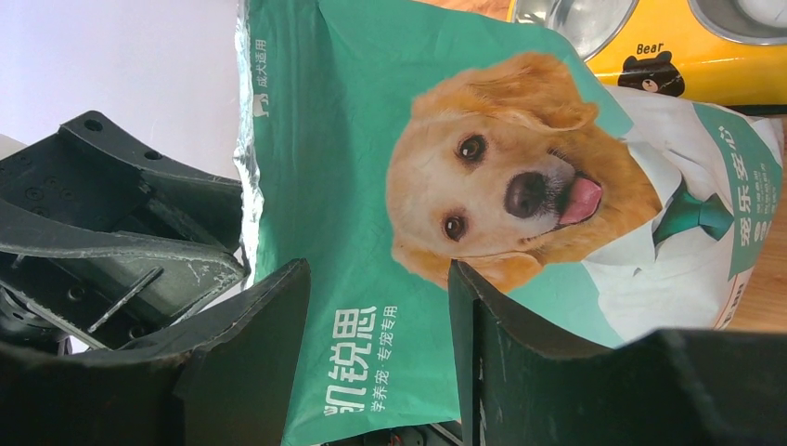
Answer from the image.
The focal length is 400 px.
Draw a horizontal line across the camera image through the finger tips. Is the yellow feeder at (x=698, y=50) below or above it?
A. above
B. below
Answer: A
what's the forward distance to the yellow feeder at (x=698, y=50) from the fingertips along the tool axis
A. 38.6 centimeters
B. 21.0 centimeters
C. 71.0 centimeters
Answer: B
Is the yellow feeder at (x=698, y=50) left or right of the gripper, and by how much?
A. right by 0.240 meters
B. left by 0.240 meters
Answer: A
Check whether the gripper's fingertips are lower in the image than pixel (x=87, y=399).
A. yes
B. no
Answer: B
